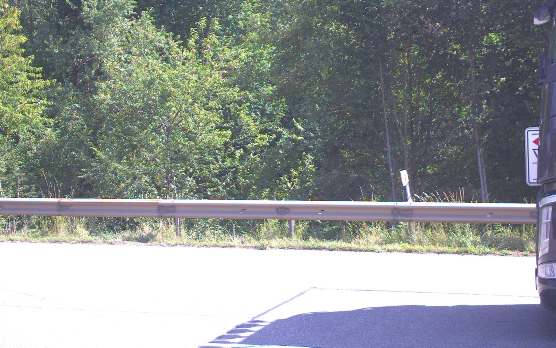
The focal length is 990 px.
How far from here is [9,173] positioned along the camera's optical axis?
75.6 feet

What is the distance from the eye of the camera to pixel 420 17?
20210 millimetres

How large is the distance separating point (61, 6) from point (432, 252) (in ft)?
88.2

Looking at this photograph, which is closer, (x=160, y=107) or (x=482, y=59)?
(x=482, y=59)

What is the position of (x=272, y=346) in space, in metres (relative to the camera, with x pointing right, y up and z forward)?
(-0.03, -1.40, 7.98)

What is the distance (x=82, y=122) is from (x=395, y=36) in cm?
879

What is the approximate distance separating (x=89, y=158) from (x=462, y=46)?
931cm

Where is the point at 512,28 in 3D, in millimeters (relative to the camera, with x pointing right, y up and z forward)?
(4677, 2782, 19584)

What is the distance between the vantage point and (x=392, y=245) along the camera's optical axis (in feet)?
50.7

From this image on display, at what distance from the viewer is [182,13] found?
3413cm

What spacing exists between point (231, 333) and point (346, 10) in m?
15.6

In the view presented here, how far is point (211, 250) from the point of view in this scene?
51.1 ft

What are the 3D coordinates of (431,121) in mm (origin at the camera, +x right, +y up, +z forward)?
(3426, 1068, 21900)

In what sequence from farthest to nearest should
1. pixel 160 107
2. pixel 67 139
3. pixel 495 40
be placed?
pixel 67 139, pixel 160 107, pixel 495 40

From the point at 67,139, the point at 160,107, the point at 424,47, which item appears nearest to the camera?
the point at 424,47

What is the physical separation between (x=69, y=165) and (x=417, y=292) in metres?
16.6

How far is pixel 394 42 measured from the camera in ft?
65.6

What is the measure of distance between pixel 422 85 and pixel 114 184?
7536 millimetres

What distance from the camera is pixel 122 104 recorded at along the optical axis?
81.0 ft

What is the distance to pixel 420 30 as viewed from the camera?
19.8 m

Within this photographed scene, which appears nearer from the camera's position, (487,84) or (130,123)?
(487,84)

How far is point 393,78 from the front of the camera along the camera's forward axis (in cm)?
2037

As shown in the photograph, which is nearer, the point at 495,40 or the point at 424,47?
the point at 424,47
